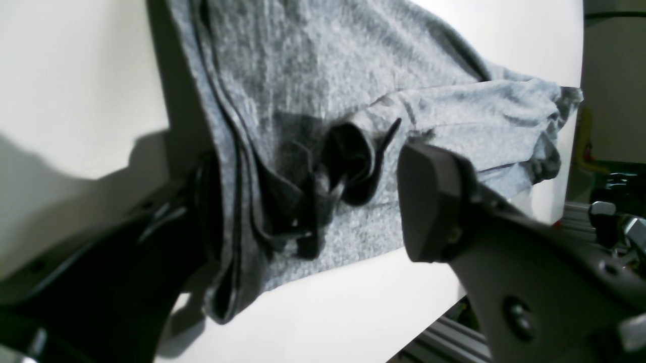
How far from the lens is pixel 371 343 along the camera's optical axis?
193 mm

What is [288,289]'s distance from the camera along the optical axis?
0.459 feet

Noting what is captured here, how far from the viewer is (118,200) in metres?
0.09

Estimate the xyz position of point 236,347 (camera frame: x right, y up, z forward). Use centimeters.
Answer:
(-4.3, -7.6, 12.8)

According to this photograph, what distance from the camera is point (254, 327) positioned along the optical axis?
0.433ft

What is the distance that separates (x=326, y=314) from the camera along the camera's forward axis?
0.16 meters

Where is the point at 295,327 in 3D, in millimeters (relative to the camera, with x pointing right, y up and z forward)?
(-17, -77, 148)

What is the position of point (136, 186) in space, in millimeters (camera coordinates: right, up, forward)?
(-67, -1, 94)

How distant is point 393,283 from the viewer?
0.20 m

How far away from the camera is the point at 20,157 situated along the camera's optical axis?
0.248ft

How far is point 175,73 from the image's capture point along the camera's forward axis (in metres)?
0.09

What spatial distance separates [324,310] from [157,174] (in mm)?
114

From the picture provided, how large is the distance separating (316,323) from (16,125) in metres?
0.15

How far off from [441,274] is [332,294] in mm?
127

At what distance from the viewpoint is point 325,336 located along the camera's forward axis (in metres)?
0.16
